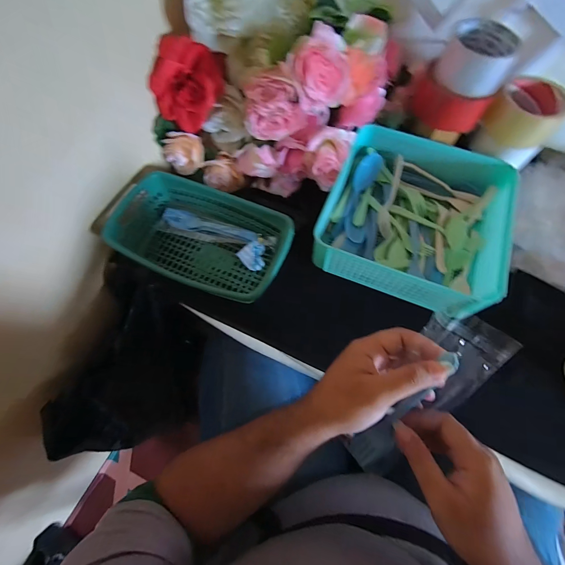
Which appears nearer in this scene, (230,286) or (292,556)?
(292,556)

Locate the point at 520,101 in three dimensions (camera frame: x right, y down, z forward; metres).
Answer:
(0.359, -0.273, 0.451)

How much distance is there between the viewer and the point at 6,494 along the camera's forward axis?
1.608ft

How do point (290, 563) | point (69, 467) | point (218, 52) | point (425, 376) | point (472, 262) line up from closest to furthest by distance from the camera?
point (425, 376), point (290, 563), point (218, 52), point (472, 262), point (69, 467)

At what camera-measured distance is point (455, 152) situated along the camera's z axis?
0.475 meters

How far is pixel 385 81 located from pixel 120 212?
439mm

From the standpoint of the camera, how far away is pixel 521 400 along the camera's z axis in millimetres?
436

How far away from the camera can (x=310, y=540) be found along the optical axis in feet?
1.022

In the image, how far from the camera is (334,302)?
1.482 ft

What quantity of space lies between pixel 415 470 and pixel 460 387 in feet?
0.281

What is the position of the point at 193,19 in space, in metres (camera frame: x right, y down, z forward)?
(-0.108, -0.319, 0.362)

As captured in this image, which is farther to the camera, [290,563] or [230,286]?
[230,286]

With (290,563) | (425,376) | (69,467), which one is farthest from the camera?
(69,467)

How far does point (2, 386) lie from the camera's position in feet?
1.382

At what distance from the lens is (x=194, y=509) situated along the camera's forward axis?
301mm

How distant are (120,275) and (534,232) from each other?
2.215 feet

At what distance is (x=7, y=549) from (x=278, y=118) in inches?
34.94

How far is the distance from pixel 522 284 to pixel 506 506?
1.103 ft

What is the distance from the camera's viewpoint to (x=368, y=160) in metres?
0.492

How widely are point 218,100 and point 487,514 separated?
54.4cm

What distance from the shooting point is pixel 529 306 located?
448 mm

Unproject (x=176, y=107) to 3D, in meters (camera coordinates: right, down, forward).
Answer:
(-0.153, -0.253, 0.432)

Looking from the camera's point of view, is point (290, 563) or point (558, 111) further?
point (558, 111)
